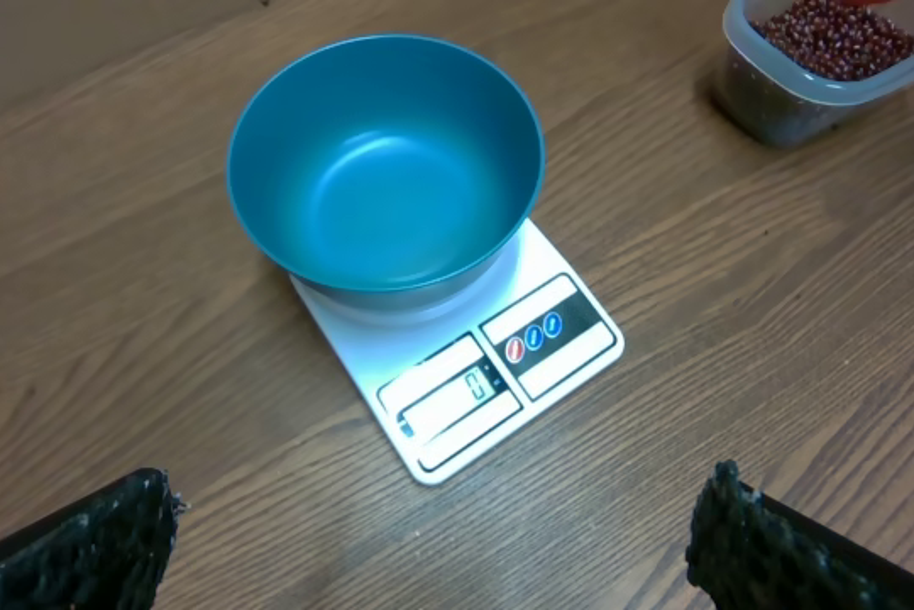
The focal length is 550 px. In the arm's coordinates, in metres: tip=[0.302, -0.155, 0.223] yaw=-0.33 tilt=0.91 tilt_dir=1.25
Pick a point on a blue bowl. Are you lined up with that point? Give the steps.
Blue bowl: at (385, 171)
Going straight down, the gripper lands at: (442, 552)
Gap right in the picture ≈ -0.039 m
Gap up in the picture ≈ 0.225 m
Picture right, in the arm's axes = (cos(yaw), sin(yaw)) = (cos(-0.33), sin(-0.33)) = (0.946, -0.324)
Picture up, in the arm's axes = (-sin(yaw), cos(yaw)) = (0.324, 0.946)
Move = gap right * picture right + gap up * picture up = -0.039 * (0.946, -0.324) + 0.225 * (0.324, 0.946) = (0.036, 0.225) m
Target = tip + move = (0.302, -0.155) + (0.036, 0.225) = (0.338, 0.070) m
Length of the move = sqrt(0.036^2 + 0.225^2) = 0.228 m
Lined up (within 0.02 m)? 0.228 >= 0.02, so no
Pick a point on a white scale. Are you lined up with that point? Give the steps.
White scale: at (461, 365)
Going straight down, the gripper lands at: (442, 552)
Gap right in the picture ≈ 0.011 m
Gap up in the picture ≈ 0.102 m
Picture right, in the arm's axes = (cos(yaw), sin(yaw)) = (cos(-0.33), sin(-0.33)) = (0.946, -0.324)
Picture up, in the arm's axes = (-sin(yaw), cos(yaw)) = (0.324, 0.946)
Move = gap right * picture right + gap up * picture up = 0.011 * (0.946, -0.324) + 0.102 * (0.324, 0.946) = (0.043, 0.093) m
Target = tip + move = (0.302, -0.155) + (0.043, 0.093) = (0.345, -0.062) m
Length of the move = sqrt(0.043^2 + 0.093^2) = 0.102 m
Lined up (within 0.02 m)? 0.102 >= 0.02, so no
